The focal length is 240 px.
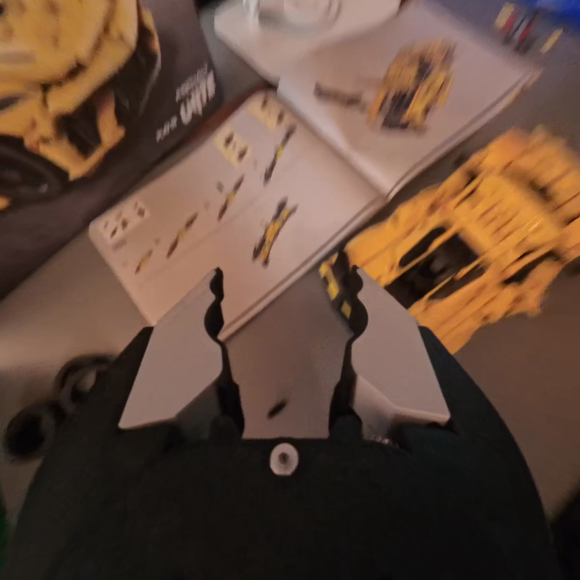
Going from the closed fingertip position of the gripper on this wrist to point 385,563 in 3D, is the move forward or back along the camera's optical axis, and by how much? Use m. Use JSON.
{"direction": "back", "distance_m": 0.115}

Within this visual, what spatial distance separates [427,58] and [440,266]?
31.2cm

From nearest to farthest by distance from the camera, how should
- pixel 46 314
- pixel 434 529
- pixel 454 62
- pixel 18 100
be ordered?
pixel 434 529
pixel 18 100
pixel 46 314
pixel 454 62

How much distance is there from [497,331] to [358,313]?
0.211 meters

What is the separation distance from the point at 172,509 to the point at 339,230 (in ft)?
0.771

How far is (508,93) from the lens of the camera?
29.7 cm

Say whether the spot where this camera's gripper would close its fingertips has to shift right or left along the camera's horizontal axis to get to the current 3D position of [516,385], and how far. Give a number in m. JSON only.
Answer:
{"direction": "right", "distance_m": 0.204}

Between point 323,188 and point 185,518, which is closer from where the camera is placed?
point 185,518

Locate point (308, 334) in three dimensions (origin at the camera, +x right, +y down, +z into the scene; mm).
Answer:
(18, 43, 235)

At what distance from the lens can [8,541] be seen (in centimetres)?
19.7

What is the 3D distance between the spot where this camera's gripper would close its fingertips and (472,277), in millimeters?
139

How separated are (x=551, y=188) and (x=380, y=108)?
190 mm

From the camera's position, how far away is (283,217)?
257 mm

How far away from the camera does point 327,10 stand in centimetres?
33.0

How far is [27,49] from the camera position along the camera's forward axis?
16.7 centimetres

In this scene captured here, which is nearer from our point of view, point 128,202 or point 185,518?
point 185,518

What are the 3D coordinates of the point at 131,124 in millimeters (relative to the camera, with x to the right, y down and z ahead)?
(-157, -164, 241)

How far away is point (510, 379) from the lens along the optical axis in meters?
0.221

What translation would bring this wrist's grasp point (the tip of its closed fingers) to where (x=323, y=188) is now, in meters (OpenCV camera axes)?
(0.035, -0.091, 0.101)

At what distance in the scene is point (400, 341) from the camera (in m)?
0.083

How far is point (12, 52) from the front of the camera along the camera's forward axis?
162 millimetres

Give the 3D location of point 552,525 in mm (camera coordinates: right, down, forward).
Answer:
(205, 184, 190)

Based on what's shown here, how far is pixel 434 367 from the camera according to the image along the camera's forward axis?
0.074 m

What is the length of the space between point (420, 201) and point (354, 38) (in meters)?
0.260

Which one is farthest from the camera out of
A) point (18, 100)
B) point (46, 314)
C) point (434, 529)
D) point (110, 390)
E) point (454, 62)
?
point (454, 62)

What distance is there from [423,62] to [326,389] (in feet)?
1.358
